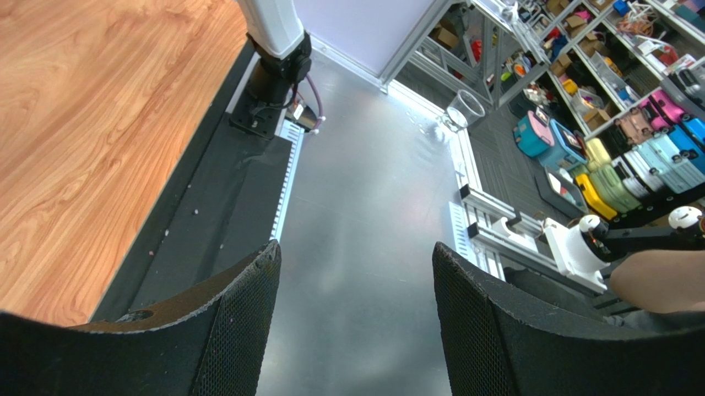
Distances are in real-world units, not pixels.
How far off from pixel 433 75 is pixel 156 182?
2.86 metres

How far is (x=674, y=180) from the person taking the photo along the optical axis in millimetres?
3107

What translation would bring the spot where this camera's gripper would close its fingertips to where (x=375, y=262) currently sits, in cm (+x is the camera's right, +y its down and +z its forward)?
(2.9, 7.5, 40.0)

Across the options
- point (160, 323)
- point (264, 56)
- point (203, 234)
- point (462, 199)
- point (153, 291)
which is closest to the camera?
point (160, 323)

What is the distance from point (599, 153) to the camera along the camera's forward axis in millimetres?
3606

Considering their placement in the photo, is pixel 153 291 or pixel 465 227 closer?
pixel 153 291

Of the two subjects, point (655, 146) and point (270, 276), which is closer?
point (270, 276)

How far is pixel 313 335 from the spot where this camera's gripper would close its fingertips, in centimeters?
31.7

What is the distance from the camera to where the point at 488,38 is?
10.139 feet

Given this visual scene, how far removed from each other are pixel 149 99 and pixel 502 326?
0.55 m

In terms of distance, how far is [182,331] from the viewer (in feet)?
0.21

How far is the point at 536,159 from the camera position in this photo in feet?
12.08

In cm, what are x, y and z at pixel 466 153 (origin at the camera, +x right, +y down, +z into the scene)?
(28.3, -12.4, 92.9)

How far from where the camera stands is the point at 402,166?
0.74 metres

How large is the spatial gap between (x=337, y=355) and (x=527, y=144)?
3689 millimetres

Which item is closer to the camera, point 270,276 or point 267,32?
point 270,276

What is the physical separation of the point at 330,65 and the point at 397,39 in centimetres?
17.1

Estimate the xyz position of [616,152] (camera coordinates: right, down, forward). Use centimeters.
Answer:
(260.5, -49.3, 356.6)

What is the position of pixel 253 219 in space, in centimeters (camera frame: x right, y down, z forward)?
(-13.7, 2.3, 46.9)

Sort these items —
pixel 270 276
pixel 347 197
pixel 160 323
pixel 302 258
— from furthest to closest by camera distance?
pixel 347 197 → pixel 302 258 → pixel 270 276 → pixel 160 323

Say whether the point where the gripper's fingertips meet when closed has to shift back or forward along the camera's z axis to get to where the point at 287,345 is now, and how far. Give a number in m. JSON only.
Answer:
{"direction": "forward", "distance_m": 0.255}

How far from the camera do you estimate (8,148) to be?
0.36m

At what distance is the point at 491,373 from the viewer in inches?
3.20

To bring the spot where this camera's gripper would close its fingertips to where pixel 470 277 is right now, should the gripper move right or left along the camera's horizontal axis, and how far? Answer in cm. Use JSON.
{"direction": "right", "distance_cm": 3.2}

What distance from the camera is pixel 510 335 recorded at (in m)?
0.07

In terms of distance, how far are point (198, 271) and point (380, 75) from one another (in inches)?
26.78

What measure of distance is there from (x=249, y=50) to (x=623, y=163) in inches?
151.79
